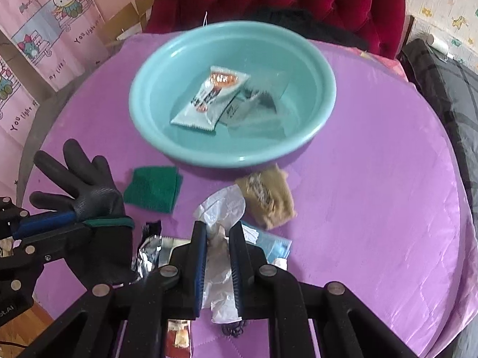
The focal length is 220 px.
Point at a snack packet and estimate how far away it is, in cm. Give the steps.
Location: (218, 89)
Edges: (198, 90), (224, 109)
Apparent size = √((224 - 198)² + (109 - 90)²) = 32 px
Real size ≈ 5.1 cm
Distance = focal length × real size / apparent size = 220 × 5.1 / 32 = 35.1 cm
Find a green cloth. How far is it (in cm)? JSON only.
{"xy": [153, 189], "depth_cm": 29.8}
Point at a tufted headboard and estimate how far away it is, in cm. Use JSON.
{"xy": [353, 9], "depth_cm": 64.5}
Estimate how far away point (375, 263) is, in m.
0.211
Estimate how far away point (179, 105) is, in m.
0.357
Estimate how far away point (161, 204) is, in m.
0.288
